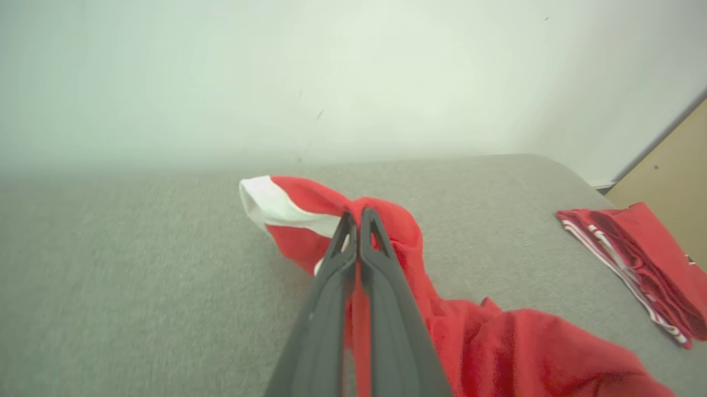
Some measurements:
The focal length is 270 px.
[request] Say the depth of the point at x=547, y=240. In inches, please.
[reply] Around 12.6 in.
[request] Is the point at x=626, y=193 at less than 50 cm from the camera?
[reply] No.
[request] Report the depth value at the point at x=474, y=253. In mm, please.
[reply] Around 280 mm.
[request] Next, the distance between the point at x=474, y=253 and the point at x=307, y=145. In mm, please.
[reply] Around 333 mm.
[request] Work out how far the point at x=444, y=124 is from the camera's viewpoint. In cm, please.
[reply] Around 55.3 cm.
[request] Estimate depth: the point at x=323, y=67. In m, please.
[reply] Around 0.397 m.
